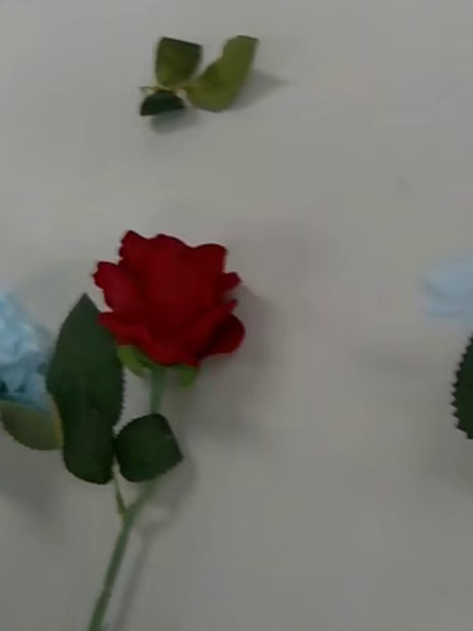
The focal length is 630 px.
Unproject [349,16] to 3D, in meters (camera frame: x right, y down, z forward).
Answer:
(0.068, -0.182, 0.376)

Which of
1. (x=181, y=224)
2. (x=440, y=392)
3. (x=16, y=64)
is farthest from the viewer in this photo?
(x=16, y=64)

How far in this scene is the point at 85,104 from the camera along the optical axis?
496 mm

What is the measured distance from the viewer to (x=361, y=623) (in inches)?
10.43

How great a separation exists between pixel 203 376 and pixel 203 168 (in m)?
0.138

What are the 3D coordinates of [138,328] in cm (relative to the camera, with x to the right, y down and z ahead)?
(-4.8, 0.6, 30.4)

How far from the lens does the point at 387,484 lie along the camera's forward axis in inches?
10.91

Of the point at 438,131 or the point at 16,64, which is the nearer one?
the point at 438,131

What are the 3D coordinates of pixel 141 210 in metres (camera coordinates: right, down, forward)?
(-0.064, -0.071, 0.419)

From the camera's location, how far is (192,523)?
322 millimetres

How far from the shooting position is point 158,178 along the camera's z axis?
16.54 inches

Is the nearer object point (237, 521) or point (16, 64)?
point (237, 521)

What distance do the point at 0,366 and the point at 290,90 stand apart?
24.4 cm

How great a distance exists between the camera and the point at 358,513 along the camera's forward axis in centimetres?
28.0

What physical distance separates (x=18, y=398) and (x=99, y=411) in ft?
0.341

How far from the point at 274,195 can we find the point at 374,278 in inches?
3.37

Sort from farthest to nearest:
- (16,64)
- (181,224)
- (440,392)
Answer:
(16,64) → (181,224) → (440,392)

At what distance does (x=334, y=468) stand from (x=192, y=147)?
0.756 ft

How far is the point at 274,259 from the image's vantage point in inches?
13.69

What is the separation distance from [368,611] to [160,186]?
0.915 ft

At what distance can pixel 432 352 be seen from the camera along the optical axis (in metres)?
0.285

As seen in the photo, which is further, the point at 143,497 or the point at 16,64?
the point at 16,64

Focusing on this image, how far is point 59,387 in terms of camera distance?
1.059 feet
